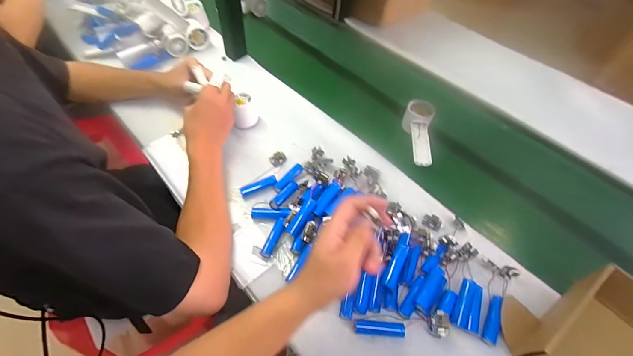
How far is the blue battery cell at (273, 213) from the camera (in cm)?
49.0
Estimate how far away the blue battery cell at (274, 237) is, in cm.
47.4
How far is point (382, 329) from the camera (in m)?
0.393
